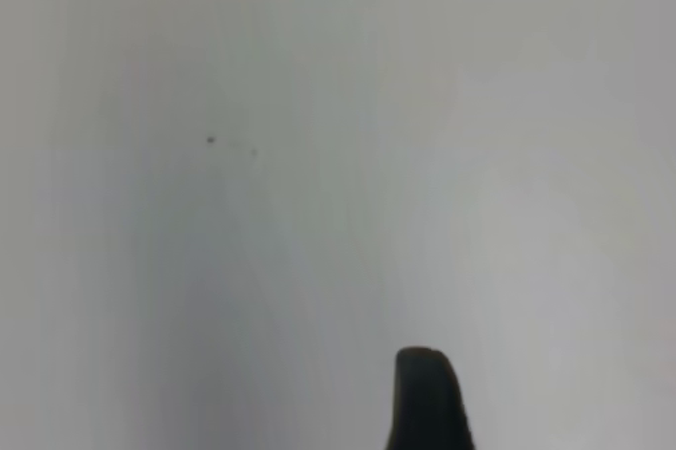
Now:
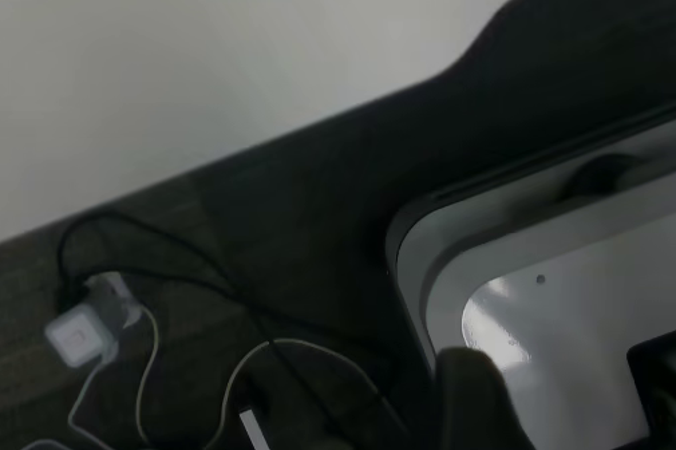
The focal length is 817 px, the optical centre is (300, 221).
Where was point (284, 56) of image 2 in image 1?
out of view
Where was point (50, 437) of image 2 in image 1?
out of view
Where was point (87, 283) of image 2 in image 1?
out of view
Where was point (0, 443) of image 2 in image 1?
out of view
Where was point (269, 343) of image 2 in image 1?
out of view
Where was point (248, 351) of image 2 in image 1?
out of view
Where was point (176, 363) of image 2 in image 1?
out of view
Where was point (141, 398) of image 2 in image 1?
out of view
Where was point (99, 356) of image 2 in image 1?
out of view
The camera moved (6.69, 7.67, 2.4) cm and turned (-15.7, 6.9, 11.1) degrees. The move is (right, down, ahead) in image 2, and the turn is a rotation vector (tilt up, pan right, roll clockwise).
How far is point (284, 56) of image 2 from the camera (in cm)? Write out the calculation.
Same point in image 1: out of view, so can't triangulate
Depth by eye ≈ 42.9 cm
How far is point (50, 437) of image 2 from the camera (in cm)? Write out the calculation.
Same point in image 1: out of view, so can't triangulate
Depth by eye ≈ 136.5 cm
